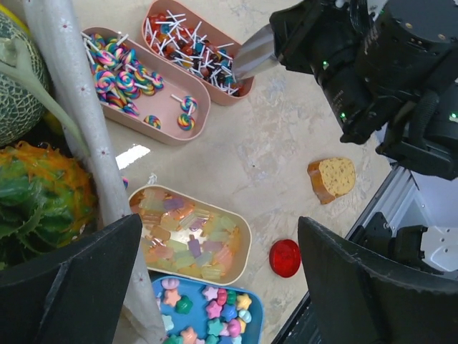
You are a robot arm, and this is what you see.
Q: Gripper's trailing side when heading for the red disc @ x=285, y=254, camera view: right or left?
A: Left.
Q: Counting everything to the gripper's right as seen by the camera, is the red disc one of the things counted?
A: Yes.
